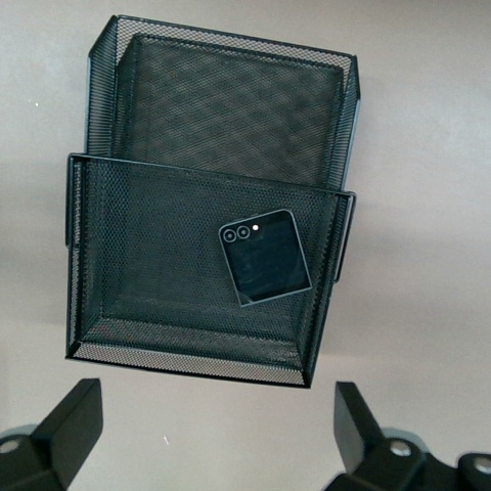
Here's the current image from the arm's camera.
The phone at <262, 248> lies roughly 0.22 metres from the fingertips.
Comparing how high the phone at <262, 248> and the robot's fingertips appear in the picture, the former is higher.
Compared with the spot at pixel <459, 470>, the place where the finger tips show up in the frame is higher.
